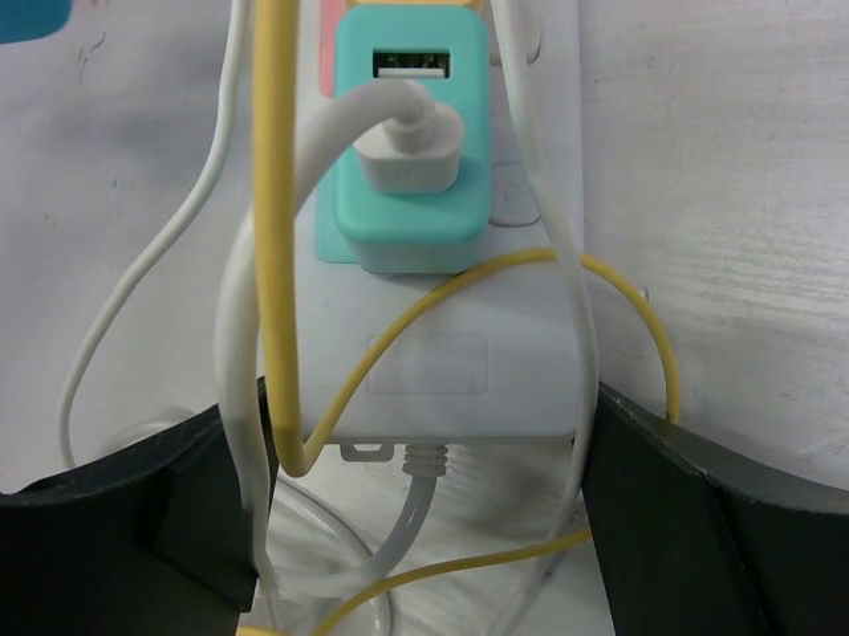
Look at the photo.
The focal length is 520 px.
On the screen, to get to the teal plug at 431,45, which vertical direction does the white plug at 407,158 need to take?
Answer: up
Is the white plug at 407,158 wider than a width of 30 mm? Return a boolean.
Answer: false
